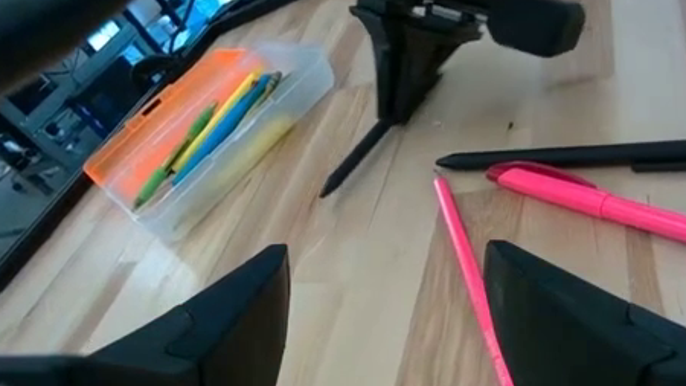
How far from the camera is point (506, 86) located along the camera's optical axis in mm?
317

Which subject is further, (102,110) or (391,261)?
(102,110)

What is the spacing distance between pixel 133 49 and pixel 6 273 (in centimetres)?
356.8

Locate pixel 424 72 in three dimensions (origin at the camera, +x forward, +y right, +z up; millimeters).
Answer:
(317, 53, 78)

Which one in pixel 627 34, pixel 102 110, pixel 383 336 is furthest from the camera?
pixel 102 110

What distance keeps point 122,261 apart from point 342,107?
23.0 centimetres

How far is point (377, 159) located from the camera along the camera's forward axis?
1.101 feet

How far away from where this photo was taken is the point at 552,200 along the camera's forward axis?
23.2 cm

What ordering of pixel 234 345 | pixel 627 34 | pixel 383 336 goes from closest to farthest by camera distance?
pixel 234 345
pixel 383 336
pixel 627 34

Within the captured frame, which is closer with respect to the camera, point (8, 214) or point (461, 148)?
point (461, 148)

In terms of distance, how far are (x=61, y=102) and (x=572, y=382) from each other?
12.879 feet

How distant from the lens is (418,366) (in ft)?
0.700

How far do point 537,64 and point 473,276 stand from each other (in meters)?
0.164

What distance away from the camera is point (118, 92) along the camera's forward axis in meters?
3.505

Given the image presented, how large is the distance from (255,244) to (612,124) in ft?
0.751

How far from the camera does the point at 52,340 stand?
39.6 cm

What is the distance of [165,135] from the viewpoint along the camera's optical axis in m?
0.488

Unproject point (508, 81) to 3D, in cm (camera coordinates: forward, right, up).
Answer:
(32.0, 10.8, 7.3)

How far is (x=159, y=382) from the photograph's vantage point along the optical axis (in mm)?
48

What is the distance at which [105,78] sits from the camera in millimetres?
3443

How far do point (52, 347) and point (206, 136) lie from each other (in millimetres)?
214

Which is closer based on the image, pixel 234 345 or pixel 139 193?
pixel 234 345

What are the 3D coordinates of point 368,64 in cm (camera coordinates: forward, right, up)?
(44.5, 2.3, 11.6)
